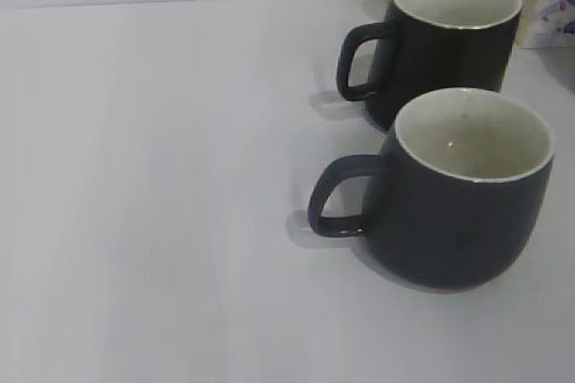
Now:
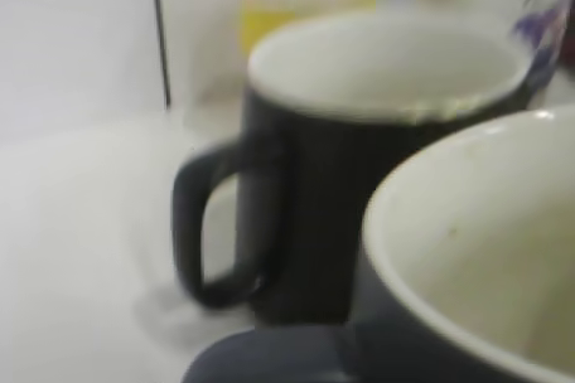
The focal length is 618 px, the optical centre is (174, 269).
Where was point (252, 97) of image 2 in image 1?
[392, 5]
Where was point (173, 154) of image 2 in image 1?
[351, 23]
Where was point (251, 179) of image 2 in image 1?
[382, 43]
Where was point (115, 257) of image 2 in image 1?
[305, 75]
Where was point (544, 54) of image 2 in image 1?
out of view
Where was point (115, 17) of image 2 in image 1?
out of view
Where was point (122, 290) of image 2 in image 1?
[306, 90]
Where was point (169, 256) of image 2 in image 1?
[334, 79]
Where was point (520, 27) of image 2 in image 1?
out of view
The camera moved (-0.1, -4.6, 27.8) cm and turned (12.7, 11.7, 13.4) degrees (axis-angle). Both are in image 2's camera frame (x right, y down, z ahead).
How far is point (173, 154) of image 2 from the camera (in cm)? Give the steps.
In image 1: (351, 23)
Lens distortion: small
Corrected for the turn = (351, 23) rotated by (-12.7, -11.7, -13.4) degrees = (174, 158)
Parallax in y = 158 − 154 = 4 px, too small to triangulate
Depth by eye ≈ 33.1 cm
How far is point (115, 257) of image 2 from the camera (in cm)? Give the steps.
In image 1: (305, 75)
Lens distortion: small
Corrected for the turn = (305, 75) rotated by (-12.7, -11.7, -13.4) degrees = (145, 210)
Parallax in y = 210 − 257 = -47 px
Pixels from centre = 210 − 269 = -59 px
Depth = (focal length × move down − pixels from centre × move ahead) / parallax = (618 × (-4.6) − (-59) × 27.8) / (-47) = (-2842.8 − (-1640.2)) / (-47) = -1202.6 / (-47) = 25.6 cm
